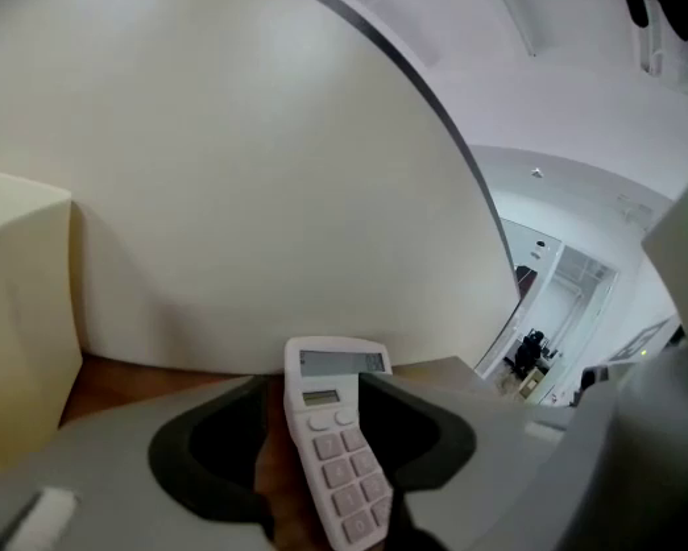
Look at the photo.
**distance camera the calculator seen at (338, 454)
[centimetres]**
10.9 centimetres.

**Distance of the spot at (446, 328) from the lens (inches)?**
12.6 inches.

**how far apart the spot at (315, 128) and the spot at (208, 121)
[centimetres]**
5.2 centimetres.

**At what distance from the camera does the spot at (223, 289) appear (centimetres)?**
10.3 centimetres.

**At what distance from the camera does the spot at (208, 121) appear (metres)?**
0.063 metres.

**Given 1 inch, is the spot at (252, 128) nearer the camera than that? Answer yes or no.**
No.

